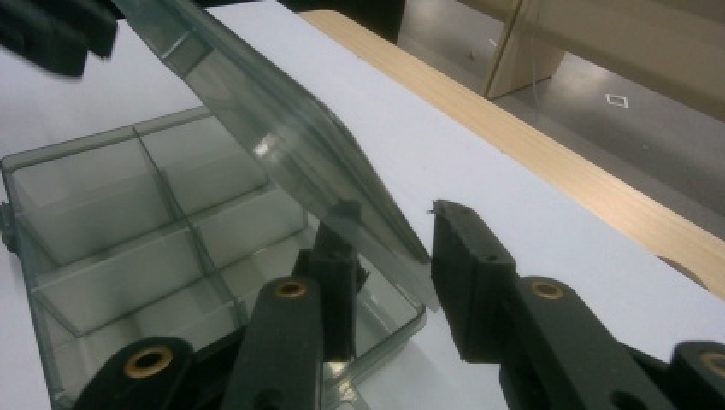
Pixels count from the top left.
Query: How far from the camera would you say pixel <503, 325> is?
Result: approx. 71 mm
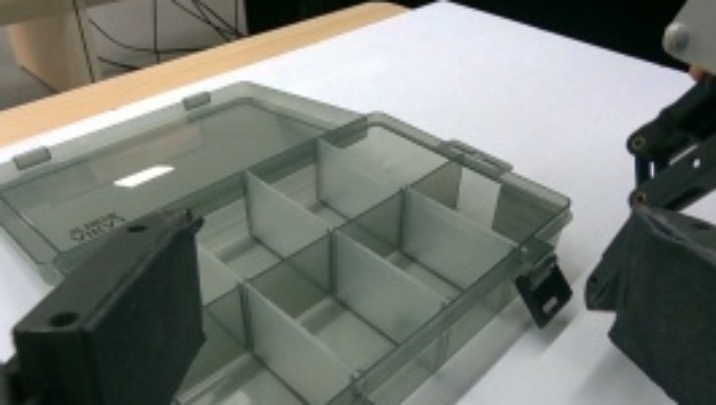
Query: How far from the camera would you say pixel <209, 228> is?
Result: approx. 304 mm
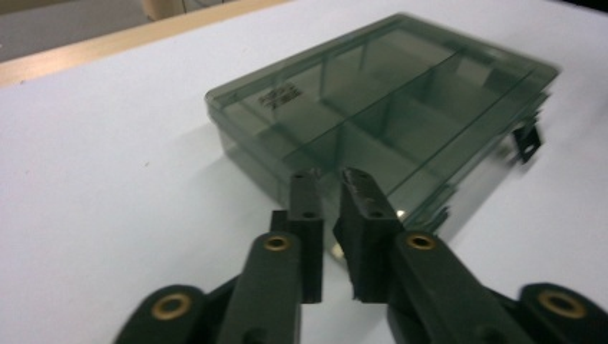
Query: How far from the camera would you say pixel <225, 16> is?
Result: approx. 414 mm
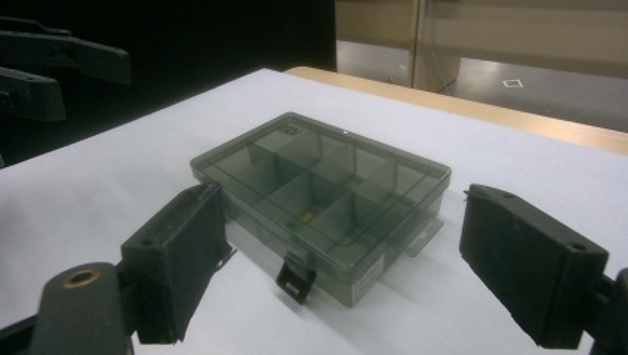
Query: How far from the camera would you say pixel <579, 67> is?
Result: approx. 1267 mm
